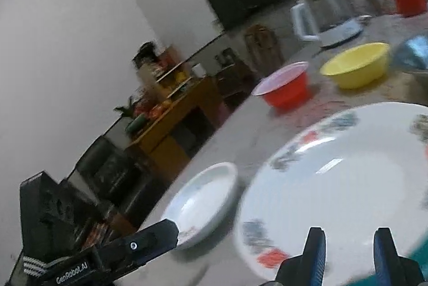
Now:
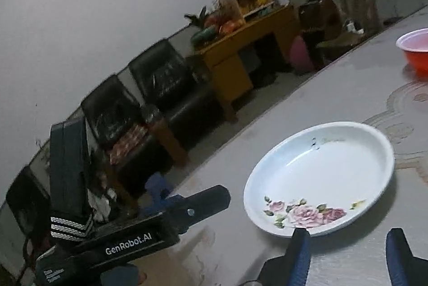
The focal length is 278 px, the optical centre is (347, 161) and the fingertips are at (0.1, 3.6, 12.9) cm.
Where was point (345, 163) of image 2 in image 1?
[212, 194]
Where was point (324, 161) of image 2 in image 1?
[204, 197]
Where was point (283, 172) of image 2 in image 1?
[182, 213]
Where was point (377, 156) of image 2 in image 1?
[228, 182]
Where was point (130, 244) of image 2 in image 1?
[73, 273]
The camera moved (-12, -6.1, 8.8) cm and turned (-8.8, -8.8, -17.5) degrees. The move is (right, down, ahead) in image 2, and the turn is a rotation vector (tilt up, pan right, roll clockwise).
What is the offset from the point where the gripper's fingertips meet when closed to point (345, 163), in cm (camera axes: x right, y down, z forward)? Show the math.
Match in image 1: (212, 194)
Lens distortion: too large to triangulate
Estimated depth ≈ 29.0 cm
Right of the camera = (x - centre x) × depth / focal length = (345 - 347) × 29.0 / 278 = -0.2 cm
Down from the camera = (y - centre y) × depth / focal length = (163 - 161) × 29.0 / 278 = 0.2 cm
From the fingertips = (right, down, depth) - fingertips = (-0.2, 0.2, 29.0) - (0.1, 3.6, 12.9) = (-0.3, -3.4, 16.1) cm
Between the fingers? no
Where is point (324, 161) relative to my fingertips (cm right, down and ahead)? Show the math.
Match in image 1: (204, 197)
Lens distortion: too large to triangulate
Estimated depth ≈ 30.1 cm
Right of the camera = (x - centre x) × depth / focal length = (324 - 347) × 30.1 / 278 = -2.5 cm
Down from the camera = (y - centre y) × depth / focal length = (161 - 161) × 30.1 / 278 = 0.0 cm
From the fingertips = (right, down, depth) - fingertips = (-2.5, 0.0, 30.1) - (0.1, 3.6, 12.9) = (-2.6, -3.6, 17.2) cm
Between the fingers? no
